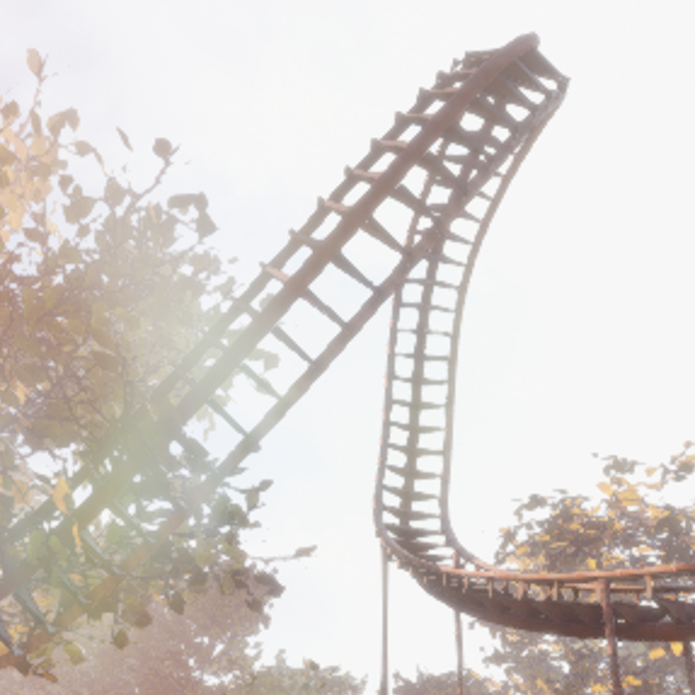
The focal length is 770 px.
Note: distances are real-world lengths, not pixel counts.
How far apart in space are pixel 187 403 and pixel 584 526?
37.2 metres

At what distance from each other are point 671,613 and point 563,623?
2.65 m

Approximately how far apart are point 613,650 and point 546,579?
197 cm

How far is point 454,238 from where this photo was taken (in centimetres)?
2616

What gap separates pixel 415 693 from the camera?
70.1 m

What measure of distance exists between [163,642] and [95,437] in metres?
59.5

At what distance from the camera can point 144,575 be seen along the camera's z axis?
17488 millimetres

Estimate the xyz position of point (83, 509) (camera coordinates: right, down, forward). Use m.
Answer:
(-4.93, 3.05, 13.74)

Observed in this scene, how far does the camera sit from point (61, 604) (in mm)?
15189

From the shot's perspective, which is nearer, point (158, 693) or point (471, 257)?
point (471, 257)

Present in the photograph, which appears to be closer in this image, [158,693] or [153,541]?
[153,541]

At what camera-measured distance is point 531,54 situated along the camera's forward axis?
716 inches

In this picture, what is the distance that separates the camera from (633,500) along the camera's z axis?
45.5 meters

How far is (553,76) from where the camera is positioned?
716 inches

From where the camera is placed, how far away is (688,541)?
43.5 meters

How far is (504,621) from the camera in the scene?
1670 cm

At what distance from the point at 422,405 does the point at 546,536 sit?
2004 cm

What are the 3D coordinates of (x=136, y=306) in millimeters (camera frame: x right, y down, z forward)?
(-5479, -945, 19873)

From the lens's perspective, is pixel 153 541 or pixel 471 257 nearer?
pixel 153 541

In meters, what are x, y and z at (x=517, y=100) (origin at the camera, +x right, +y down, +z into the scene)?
(3.32, -4.82, 16.99)

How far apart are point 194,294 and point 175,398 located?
3.68 metres

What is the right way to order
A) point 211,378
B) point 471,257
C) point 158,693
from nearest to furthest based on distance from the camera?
point 211,378
point 471,257
point 158,693

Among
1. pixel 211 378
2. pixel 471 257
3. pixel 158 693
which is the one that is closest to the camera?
pixel 211 378
